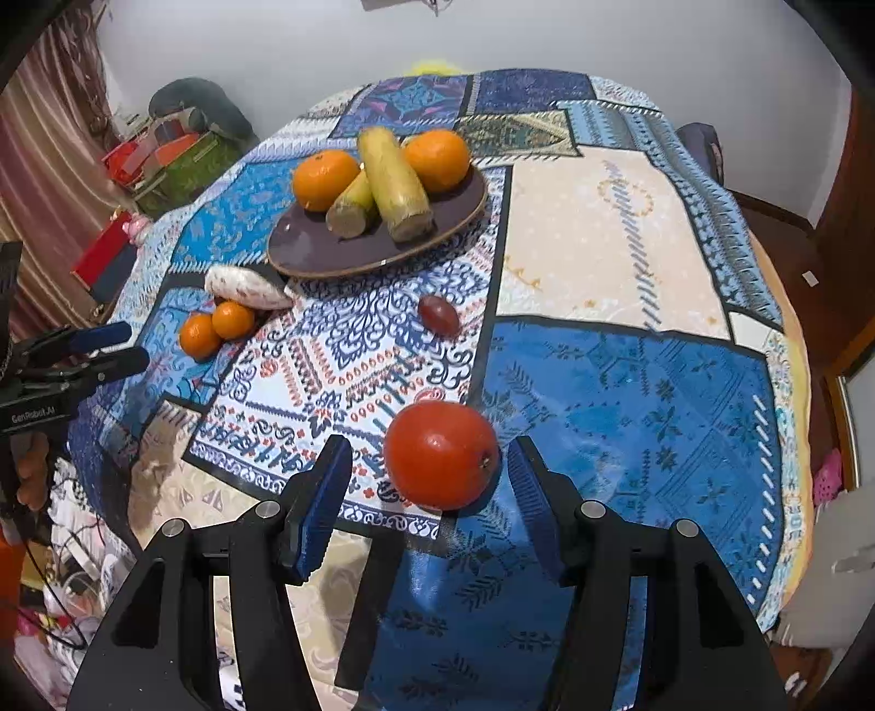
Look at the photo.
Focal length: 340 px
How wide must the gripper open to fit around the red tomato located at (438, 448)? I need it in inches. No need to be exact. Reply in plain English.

To grasp the red tomato located at (438, 448), the gripper must open about 2 inches.

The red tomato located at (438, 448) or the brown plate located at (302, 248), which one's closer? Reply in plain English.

Measured from the camera, the closer of the brown plate located at (302, 248) and the red tomato located at (438, 448) is the red tomato.

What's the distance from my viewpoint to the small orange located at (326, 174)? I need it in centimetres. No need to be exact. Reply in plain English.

Relative to the camera, the small orange located at (326, 174) sits at a depth of 26 centimetres.

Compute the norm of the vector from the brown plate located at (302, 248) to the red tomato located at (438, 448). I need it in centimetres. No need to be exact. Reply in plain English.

As the crow flies, the brown plate located at (302, 248) to the red tomato located at (438, 448) is 23 centimetres.

